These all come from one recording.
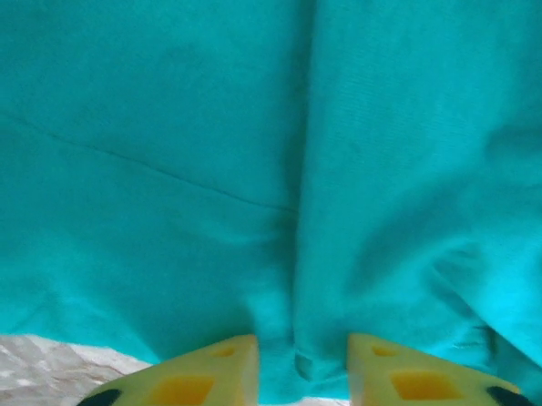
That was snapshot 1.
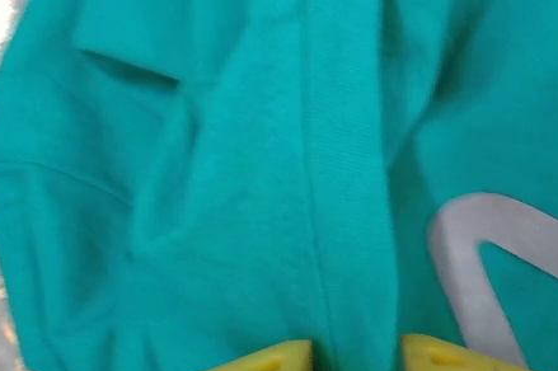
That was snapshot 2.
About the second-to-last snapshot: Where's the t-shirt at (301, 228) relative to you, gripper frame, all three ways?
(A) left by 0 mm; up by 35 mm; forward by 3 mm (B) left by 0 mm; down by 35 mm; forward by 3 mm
A
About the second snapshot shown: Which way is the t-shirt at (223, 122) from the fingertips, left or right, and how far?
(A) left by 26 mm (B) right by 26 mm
A
